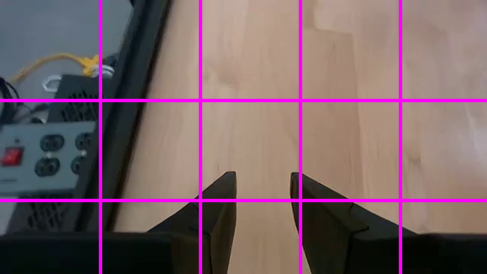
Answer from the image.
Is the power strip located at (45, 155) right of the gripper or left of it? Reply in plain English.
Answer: Compared with the jaws, the power strip located at (45, 155) is off to the left.
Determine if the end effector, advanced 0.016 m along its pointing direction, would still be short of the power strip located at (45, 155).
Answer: Yes
